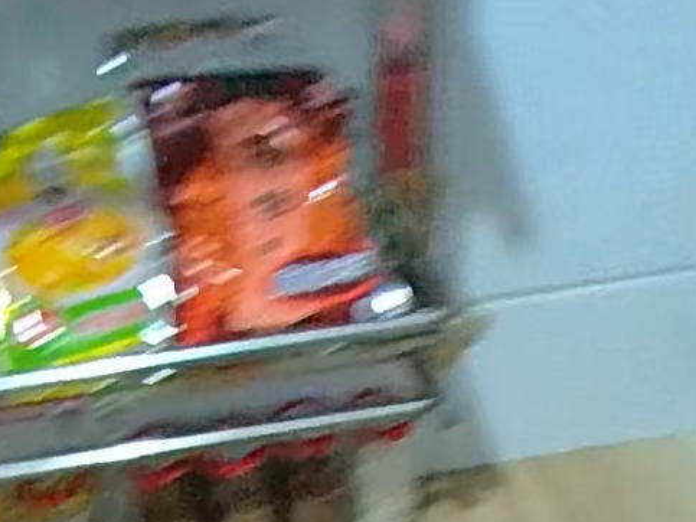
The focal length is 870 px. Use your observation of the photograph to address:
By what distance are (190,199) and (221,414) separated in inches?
8.43

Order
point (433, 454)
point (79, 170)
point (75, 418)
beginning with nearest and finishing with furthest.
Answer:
point (79, 170) → point (75, 418) → point (433, 454)

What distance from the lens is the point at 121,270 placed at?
1.867 ft

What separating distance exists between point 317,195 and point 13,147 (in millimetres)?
203

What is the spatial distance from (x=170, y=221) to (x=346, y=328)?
0.449 feet

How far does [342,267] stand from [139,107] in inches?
6.63

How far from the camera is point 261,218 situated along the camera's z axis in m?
0.58

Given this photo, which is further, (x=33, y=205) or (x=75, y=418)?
(x=75, y=418)

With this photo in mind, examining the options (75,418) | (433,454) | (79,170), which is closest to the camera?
(79,170)

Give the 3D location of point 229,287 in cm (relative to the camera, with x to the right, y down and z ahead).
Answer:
(-7.8, 1.8, 57.0)

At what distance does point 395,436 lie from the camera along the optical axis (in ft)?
2.38

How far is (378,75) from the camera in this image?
0.61 meters

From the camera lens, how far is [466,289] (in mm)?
726

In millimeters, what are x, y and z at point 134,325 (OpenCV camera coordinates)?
(-140, 42, 561)

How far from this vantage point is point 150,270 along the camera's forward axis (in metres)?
0.57

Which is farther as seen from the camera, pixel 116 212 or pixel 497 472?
pixel 497 472

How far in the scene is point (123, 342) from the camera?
557 millimetres

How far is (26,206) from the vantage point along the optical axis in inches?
22.23

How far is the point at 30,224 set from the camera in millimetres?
564

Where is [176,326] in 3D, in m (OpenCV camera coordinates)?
(-0.112, 0.043, 0.559)

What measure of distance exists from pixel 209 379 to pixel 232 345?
153 mm

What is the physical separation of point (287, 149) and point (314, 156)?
1.9cm
